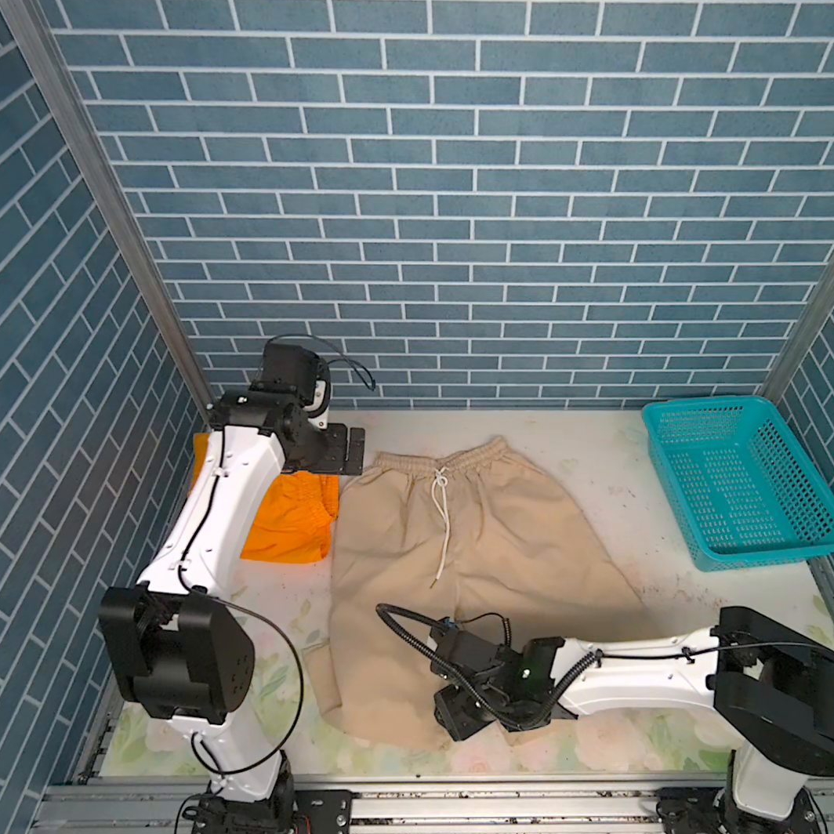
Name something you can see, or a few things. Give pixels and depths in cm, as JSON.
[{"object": "teal plastic basket", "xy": [741, 496], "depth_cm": 110.7}]
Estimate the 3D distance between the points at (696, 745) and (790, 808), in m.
0.21
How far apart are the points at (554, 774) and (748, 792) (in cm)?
27.4
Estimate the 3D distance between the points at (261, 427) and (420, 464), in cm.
55.4
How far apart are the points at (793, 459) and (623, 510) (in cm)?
31.6
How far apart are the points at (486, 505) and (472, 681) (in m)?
0.44
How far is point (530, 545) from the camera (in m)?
1.02
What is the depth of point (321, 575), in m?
0.99
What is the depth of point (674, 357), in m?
1.18
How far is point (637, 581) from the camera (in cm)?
98.6
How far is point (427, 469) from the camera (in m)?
1.11
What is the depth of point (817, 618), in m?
0.95
